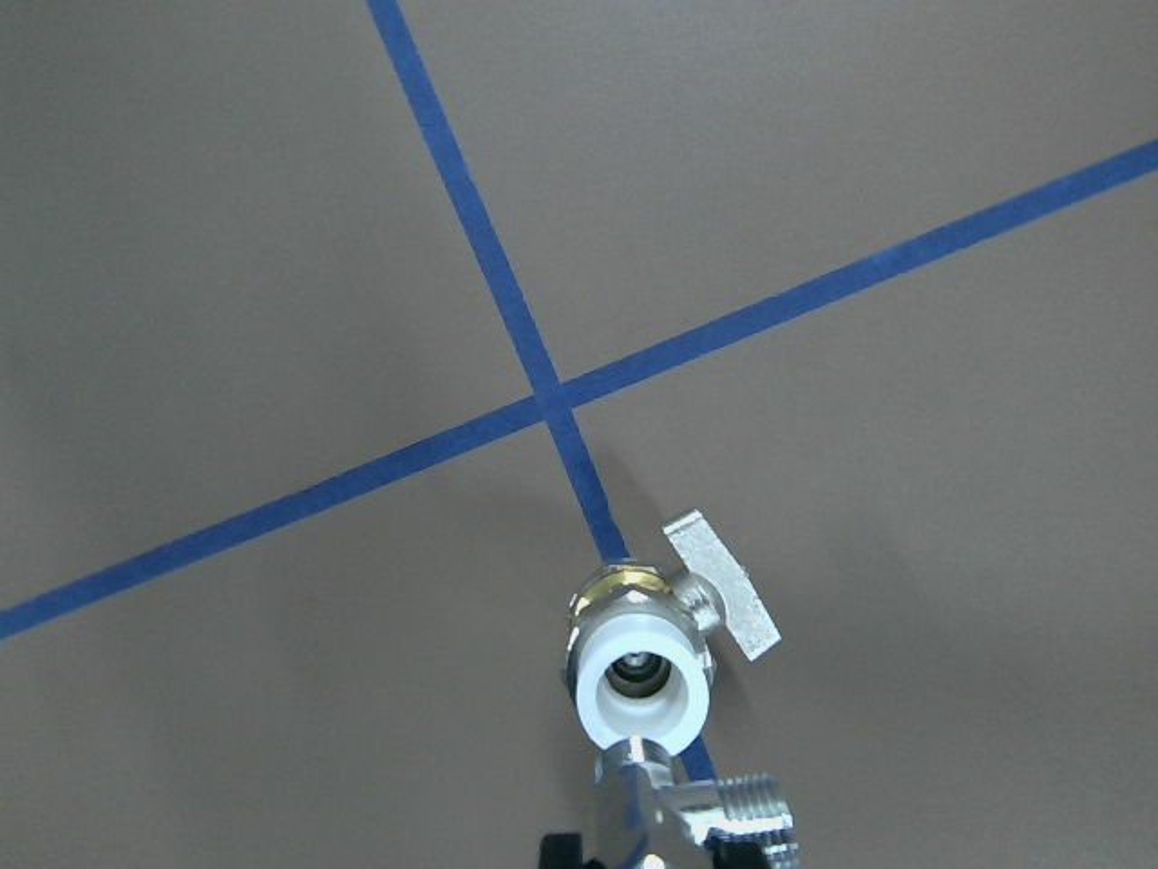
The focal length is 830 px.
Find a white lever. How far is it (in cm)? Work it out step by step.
Position in the image: (724, 587)
Edges: (682, 517), (769, 648)
Size in the image = √((769 - 682)² + (648 - 517)²) = 157 px
Real size ≈ 4.9 cm
Distance = focal length × real size / size in the image = 830 × 4.9 / 157 = 25.9 cm
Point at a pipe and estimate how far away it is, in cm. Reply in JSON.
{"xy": [697, 817], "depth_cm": 15.9}
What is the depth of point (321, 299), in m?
0.303
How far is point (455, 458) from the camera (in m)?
0.304
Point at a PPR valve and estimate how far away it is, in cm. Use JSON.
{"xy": [637, 676], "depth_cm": 23.2}
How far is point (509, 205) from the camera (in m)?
0.298
